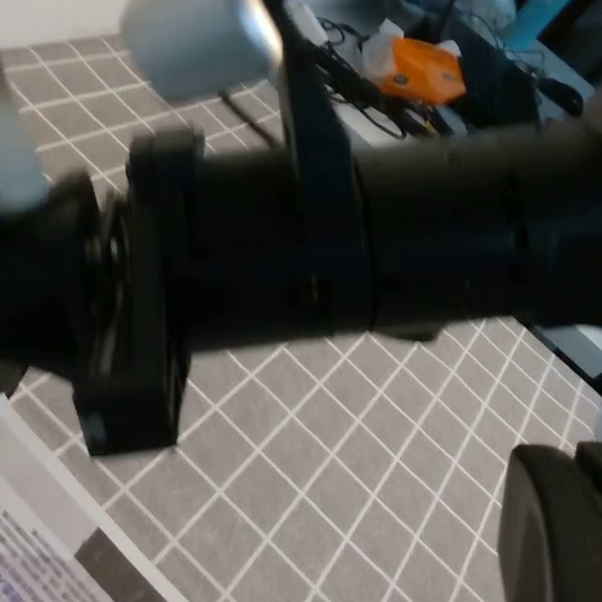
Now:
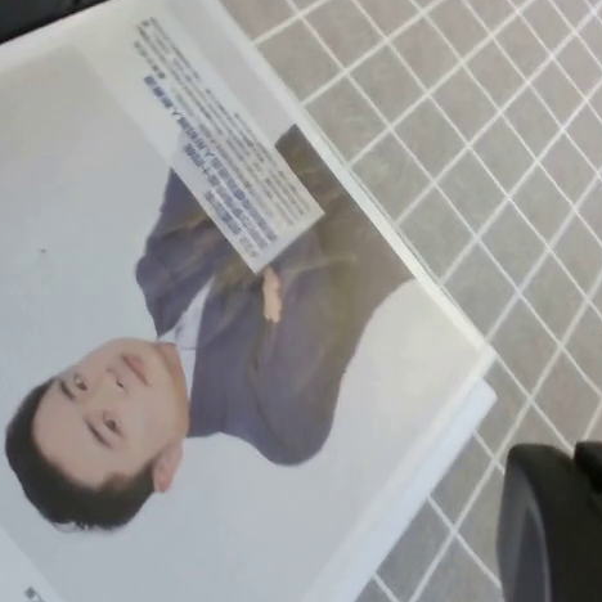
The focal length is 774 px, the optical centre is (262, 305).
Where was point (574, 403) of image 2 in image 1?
out of view
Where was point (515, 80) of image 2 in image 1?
[345, 421]
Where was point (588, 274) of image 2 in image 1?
[437, 601]
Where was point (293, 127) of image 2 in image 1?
[96, 532]
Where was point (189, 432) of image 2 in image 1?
out of view
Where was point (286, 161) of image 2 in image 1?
[86, 569]
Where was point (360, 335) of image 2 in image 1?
out of view
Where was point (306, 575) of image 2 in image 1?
out of view
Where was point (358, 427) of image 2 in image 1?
out of view
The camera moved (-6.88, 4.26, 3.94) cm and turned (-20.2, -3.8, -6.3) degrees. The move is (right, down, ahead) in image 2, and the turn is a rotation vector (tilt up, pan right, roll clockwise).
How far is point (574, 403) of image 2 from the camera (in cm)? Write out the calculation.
Match in image 1: out of view, so can't triangulate
Depth by eye ≈ 43.6 cm
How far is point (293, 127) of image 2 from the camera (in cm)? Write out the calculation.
Match in image 1: (96, 532)
Lens distortion: small
With the camera's turn undone = (96, 532) rotated by (20.2, 3.8, 6.3) degrees = (146, 237)
Shift in x = 146 − 293 = -147 px
Pixels from centre = 146 − 262 = -116 px
Depth = (focal length × move right − pixels from centre × move ahead) ÷ shift = (774 × (-6.88) − (-116) × 3.94) ÷ (-147) = (-5325.12 − (-457.04)) ÷ (-147) = -4868.08 ÷ (-147) = 33.1 cm
